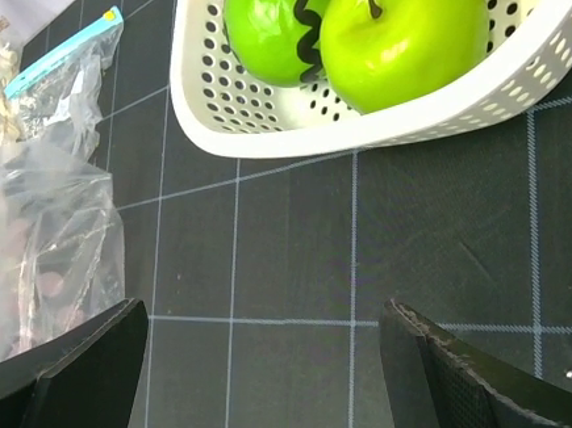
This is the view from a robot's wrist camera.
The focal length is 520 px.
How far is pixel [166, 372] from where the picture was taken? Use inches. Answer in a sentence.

The depth of pixel [166, 372] is 16.6in.

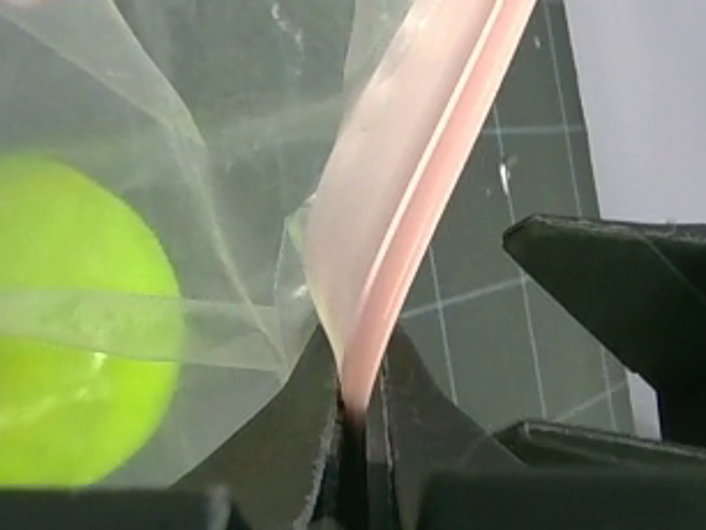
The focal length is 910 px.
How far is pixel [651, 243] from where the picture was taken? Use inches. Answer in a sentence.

The depth of pixel [651, 243] is 10.0in.

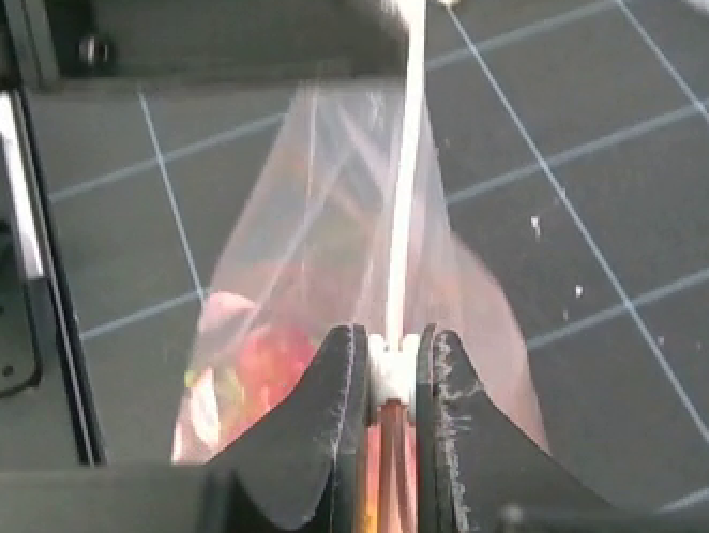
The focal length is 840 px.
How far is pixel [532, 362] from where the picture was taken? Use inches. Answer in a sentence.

The depth of pixel [532, 362] is 17.3in.

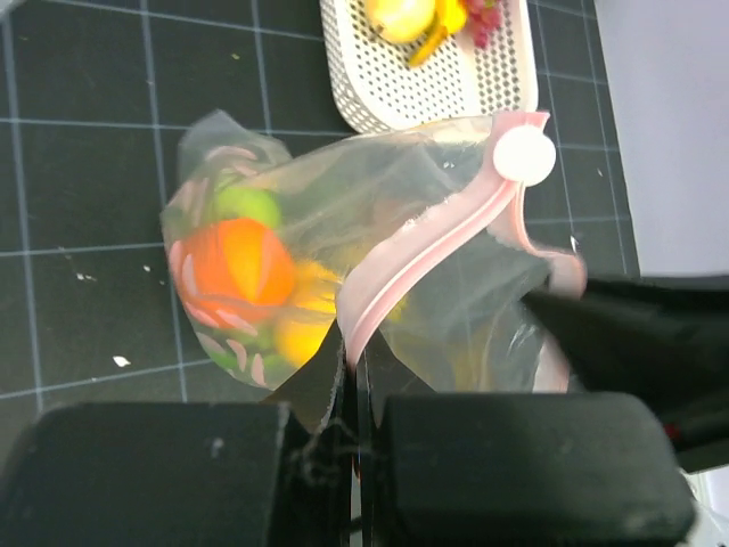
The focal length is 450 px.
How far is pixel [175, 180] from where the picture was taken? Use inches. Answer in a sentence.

The depth of pixel [175, 180] is 15.9in.

